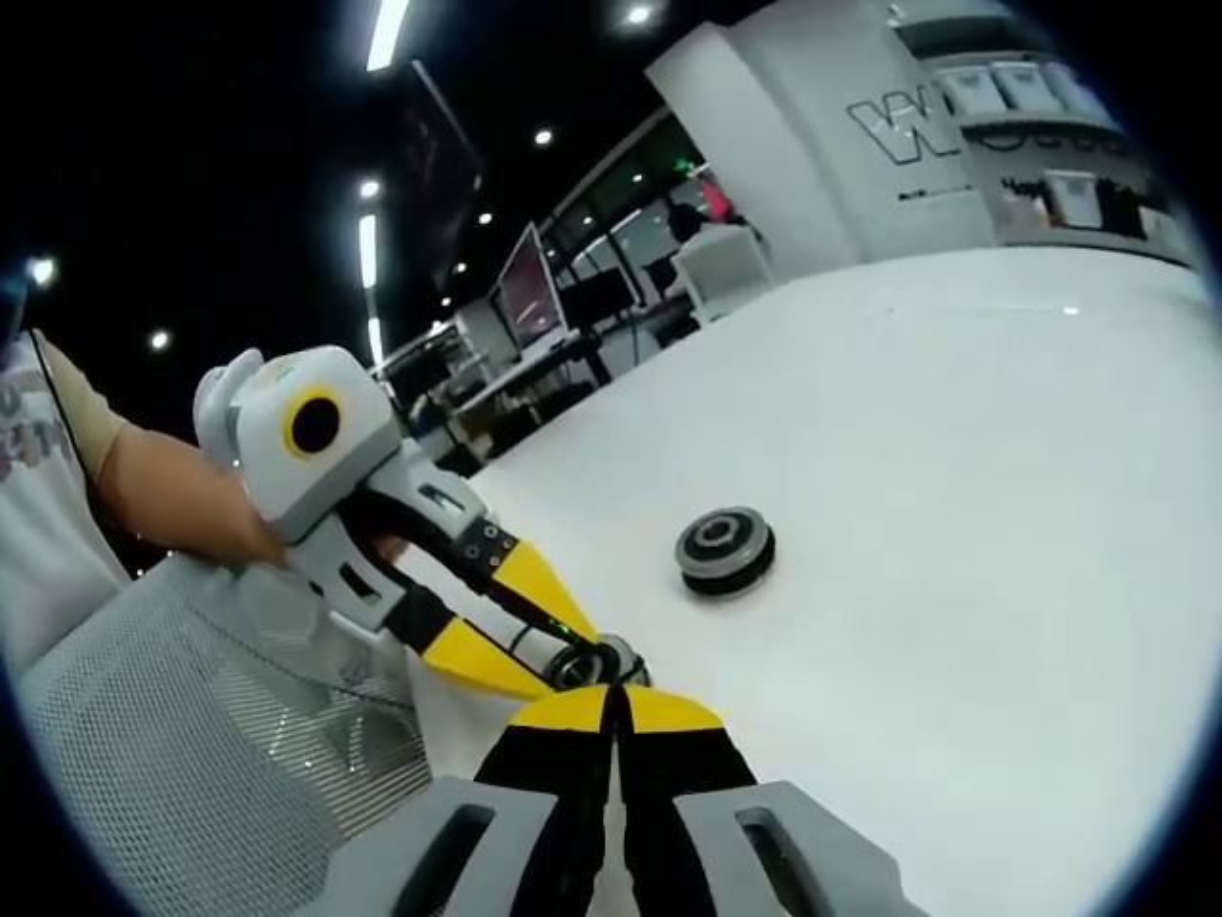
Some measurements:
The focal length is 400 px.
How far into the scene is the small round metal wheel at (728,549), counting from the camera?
157 millimeters

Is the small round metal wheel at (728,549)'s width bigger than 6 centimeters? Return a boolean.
false

